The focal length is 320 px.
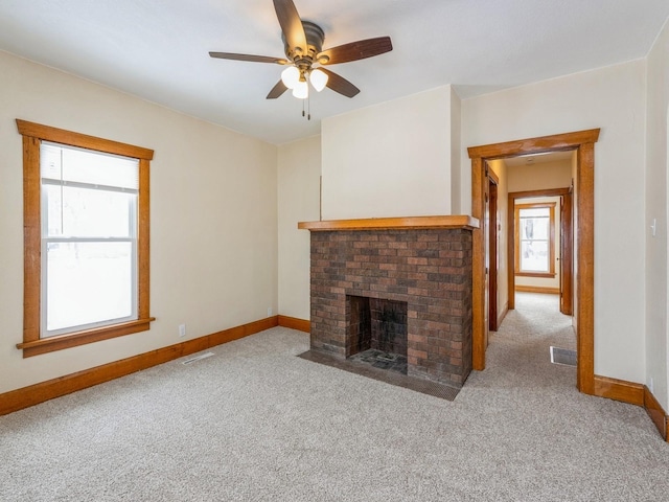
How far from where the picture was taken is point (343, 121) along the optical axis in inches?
140

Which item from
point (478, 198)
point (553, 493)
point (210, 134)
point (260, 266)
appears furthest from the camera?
point (260, 266)

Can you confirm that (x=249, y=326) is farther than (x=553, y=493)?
Yes

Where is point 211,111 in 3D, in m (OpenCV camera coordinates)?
(-1.33, -1.51, 3.48)

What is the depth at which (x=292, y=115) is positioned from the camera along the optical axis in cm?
360

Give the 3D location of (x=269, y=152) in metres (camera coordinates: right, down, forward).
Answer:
(-0.94, -1.41, 4.61)

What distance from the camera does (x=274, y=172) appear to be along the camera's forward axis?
470 centimetres

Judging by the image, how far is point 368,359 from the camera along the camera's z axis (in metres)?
3.40

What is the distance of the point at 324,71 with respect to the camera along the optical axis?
6.95 feet

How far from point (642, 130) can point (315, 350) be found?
350 centimetres

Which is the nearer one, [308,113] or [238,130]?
[308,113]

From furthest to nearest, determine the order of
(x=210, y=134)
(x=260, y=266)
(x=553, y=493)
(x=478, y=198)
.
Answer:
(x=260, y=266)
(x=210, y=134)
(x=478, y=198)
(x=553, y=493)

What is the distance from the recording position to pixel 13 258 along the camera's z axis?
242 centimetres

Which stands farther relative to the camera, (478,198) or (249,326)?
(249,326)

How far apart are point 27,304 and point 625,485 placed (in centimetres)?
402

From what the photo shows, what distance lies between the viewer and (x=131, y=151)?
3.07 m

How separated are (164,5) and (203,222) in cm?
222

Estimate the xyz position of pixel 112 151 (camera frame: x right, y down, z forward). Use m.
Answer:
(-2.03, -0.91, 2.94)

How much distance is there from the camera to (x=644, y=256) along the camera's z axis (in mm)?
2467

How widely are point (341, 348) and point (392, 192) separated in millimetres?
1713

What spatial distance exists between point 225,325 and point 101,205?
189cm

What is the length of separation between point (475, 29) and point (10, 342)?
13.1 ft

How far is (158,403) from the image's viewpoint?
8.27 feet
